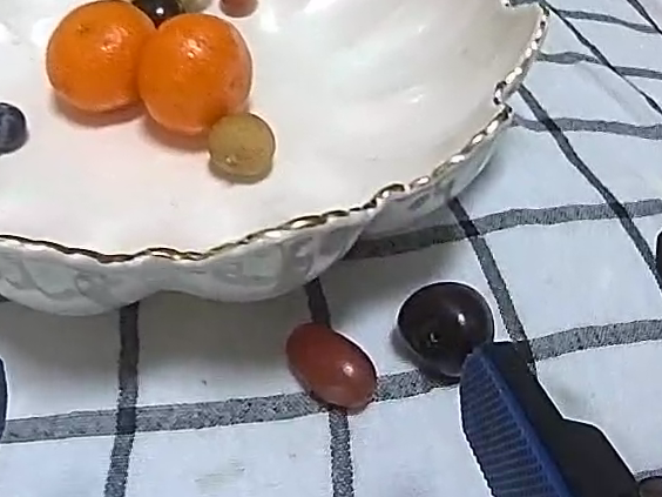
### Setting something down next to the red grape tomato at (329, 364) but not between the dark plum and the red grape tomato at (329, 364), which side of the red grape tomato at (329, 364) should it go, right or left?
left

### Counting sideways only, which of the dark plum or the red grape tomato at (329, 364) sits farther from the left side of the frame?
the dark plum

